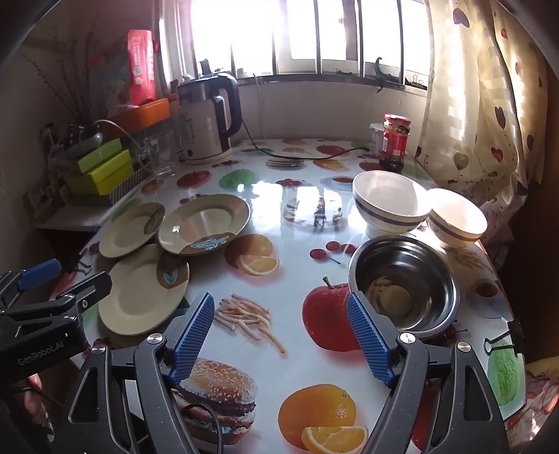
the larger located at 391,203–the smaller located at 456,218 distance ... 131 millimeters
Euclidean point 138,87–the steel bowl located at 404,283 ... 857 millimeters
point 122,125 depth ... 475 millimeters
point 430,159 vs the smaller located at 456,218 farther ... point 430,159
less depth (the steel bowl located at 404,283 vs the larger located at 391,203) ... the steel bowl
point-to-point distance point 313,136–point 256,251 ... 545 millimeters
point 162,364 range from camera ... 62 millimeters
